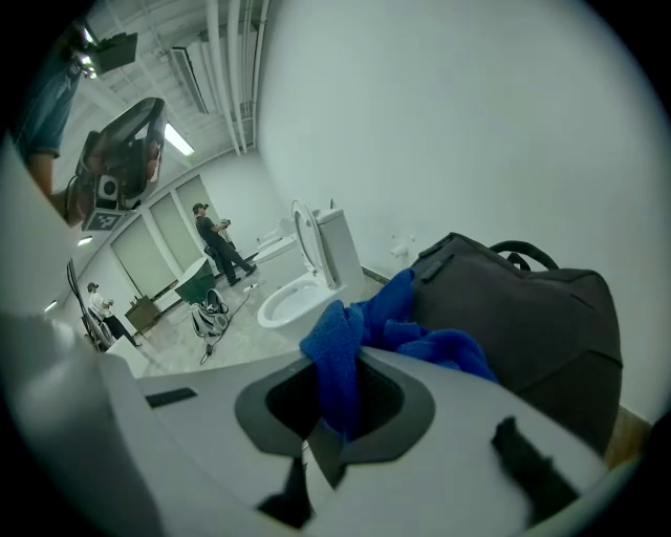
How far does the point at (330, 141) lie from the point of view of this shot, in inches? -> It's about 35.7 in away.
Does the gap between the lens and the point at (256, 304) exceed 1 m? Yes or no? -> yes
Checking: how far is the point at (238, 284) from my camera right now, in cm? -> Estimated at 250.0 cm.
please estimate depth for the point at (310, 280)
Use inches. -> The camera is 38.3 in from the point at (310, 280).
